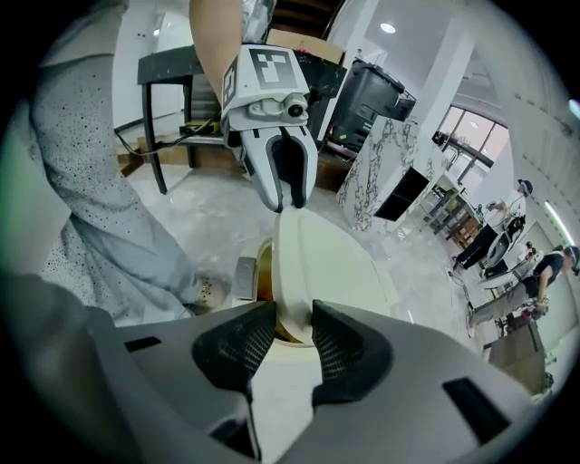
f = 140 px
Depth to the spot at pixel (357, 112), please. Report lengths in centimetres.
104.4 centimetres
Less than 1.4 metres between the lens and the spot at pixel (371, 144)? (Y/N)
Y
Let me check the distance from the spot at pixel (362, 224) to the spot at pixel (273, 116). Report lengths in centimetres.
106.2 centimetres
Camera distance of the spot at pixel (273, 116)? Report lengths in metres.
0.126 metres
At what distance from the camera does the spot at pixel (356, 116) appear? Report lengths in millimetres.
1072 millimetres
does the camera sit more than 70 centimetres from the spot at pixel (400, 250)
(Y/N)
Y
